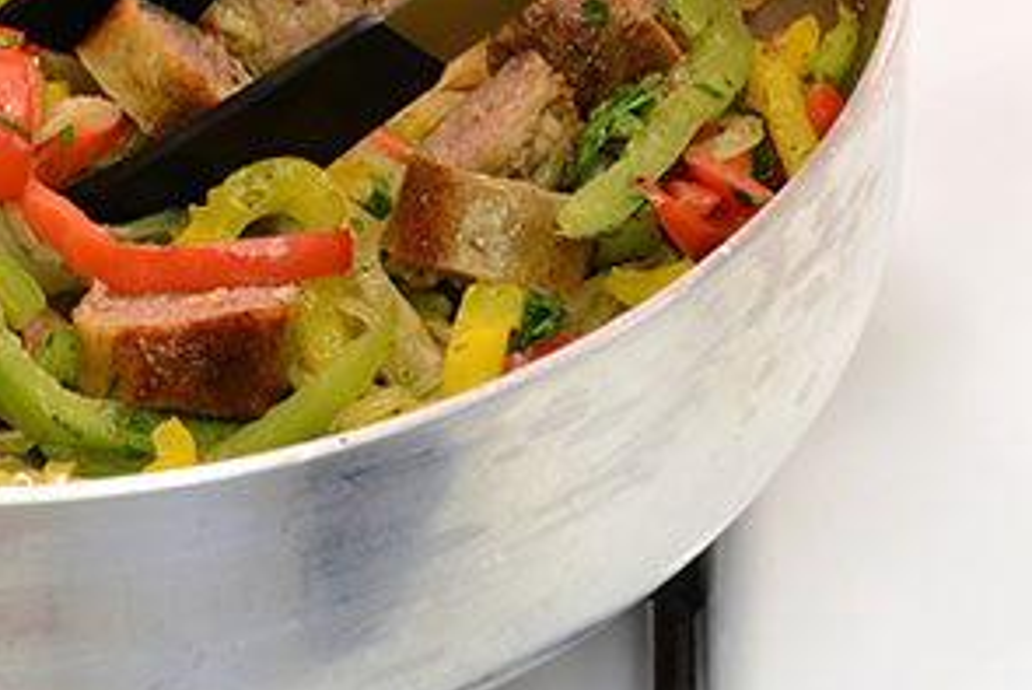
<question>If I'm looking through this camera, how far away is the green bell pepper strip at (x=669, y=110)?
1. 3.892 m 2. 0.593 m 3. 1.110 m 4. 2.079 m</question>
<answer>2.</answer>
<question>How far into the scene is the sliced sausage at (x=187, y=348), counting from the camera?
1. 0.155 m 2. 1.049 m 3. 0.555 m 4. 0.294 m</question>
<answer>3.</answer>
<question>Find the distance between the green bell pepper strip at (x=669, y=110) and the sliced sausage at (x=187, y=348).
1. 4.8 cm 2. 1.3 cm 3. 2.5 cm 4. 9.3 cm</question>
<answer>4.</answer>
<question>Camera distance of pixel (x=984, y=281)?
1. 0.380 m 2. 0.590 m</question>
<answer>2.</answer>
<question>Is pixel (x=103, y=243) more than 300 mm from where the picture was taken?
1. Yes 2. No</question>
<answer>1.</answer>
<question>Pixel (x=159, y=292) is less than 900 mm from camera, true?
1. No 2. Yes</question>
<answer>2.</answer>
